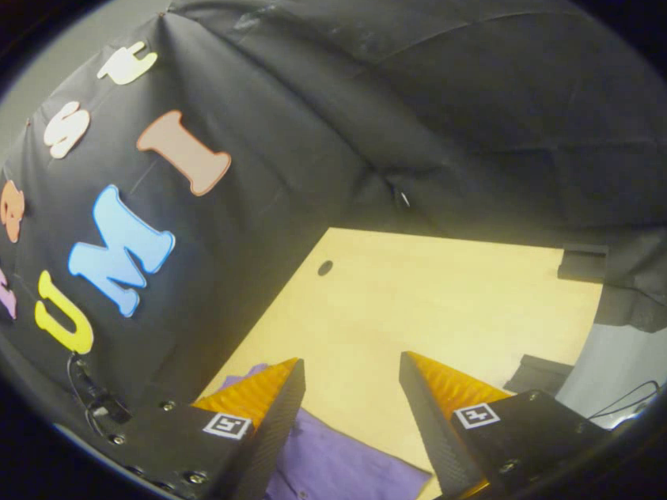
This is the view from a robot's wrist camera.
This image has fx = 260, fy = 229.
[request] Are the camera and the table seen at (435, 299) more than 0.76m apart?
[reply] no
[request] depth check: the spot at (415, 373) vs the spot at (480, 299), which is farther
Use a full sentence.
[reply] From the camera's viewpoint, the farther of the spot at (415, 373) and the spot at (480, 299) is the spot at (480, 299).
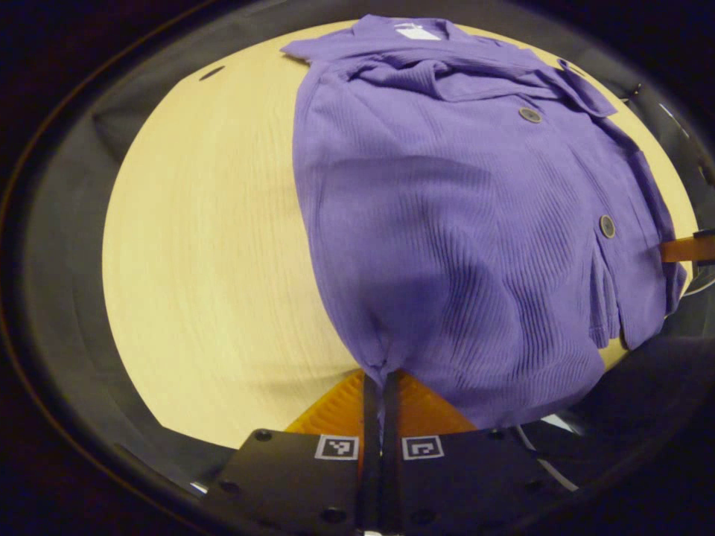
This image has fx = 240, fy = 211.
[request] Are the camera and the purple ribbed garment seen at (456, 223) more than 0.25m apart?
[reply] no
[request] depth check: the pale wooden table seen at (203, 253) vs the spot at (450, 269), which is farther
Use a full sentence.
[reply] From the camera's viewpoint, the farther of the pale wooden table seen at (203, 253) and the spot at (450, 269) is the pale wooden table seen at (203, 253).
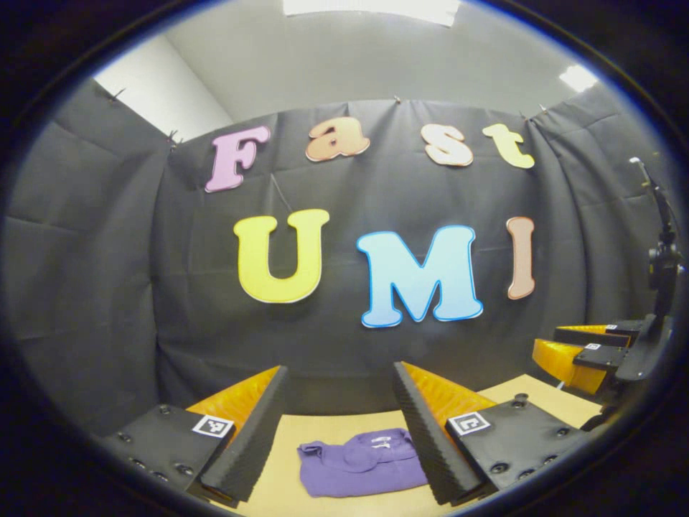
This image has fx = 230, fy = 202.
[request] Are the camera and the spot at (205, 299) more than 1m apart?
[reply] no
[request] depth check: the spot at (291, 341) vs the spot at (449, 123), which is farther
Use a full sentence.
[reply] From the camera's viewpoint, the farther of the spot at (291, 341) and the spot at (449, 123) is the spot at (449, 123).
